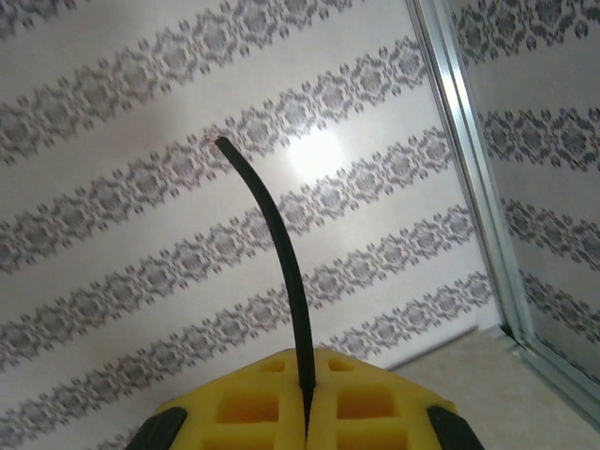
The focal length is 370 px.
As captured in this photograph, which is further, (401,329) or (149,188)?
(401,329)

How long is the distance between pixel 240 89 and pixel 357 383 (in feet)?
1.67

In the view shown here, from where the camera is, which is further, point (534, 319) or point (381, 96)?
point (534, 319)

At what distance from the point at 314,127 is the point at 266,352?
383mm

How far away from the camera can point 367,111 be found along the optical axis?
544 millimetres

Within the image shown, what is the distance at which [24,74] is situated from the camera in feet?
1.58

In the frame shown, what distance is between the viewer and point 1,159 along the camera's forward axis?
504 millimetres

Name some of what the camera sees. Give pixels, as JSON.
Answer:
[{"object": "black cable", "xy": [281, 253]}]

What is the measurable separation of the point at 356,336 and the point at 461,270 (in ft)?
0.71

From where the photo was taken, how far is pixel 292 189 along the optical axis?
1.852 feet

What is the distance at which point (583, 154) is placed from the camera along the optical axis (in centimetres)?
37.8

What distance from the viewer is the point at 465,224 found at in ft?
2.01

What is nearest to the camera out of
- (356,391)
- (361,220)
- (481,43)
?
(356,391)

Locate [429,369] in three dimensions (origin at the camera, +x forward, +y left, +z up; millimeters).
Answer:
(627, -222, -241)

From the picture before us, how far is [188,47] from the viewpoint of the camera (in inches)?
19.52

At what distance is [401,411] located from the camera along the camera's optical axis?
0.06 metres

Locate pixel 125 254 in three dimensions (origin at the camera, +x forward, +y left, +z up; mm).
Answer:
(560, 267, -39)

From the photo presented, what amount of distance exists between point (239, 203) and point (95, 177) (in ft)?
0.68
